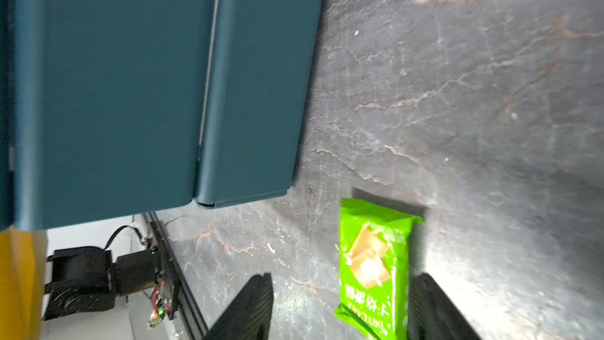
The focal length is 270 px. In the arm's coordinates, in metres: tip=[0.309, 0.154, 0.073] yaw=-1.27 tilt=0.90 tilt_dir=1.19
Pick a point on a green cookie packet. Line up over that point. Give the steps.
Green cookie packet: pixel (376, 228)
Going straight down, the gripper lands at: (430, 241)
Gap right in the picture ≈ -0.024 m
Gap up in the picture ≈ 0.004 m
Picture right, in the arm's axes = (cos(yaw), sin(yaw)) = (cos(-1.27), sin(-1.27)) = (0.296, -0.955)
Picture up, in the arm's axes = (-sin(yaw), cos(yaw)) = (0.955, 0.296)
Move = gap right · picture right + gap up · picture up = -0.024 · (0.296, -0.955) + 0.004 · (0.955, 0.296) = (-0.003, 0.024) m
Goal = tip + move = (0.309, 0.154) + (-0.003, 0.024) = (0.306, 0.178) m
Length of the move = √((-0.003)² + 0.024²) = 0.024 m
Lined up already (within 0.02 m)? 0.024 ≥ 0.02, so no
